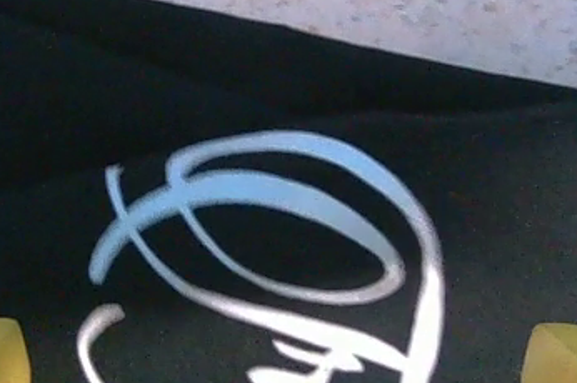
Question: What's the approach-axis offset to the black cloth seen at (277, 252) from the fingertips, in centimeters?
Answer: Estimated 3.7 cm.

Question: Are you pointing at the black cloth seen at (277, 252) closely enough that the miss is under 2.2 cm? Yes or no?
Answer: Yes.

